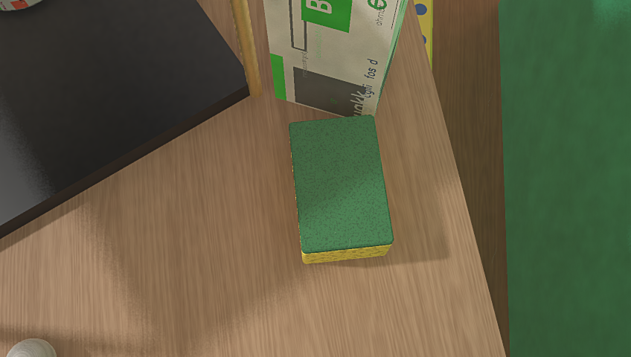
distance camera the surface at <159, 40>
41.8 centimeters.
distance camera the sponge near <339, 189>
35.7 centimeters.
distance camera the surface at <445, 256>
38.2 centimeters.
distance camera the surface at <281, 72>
38.3 centimeters.
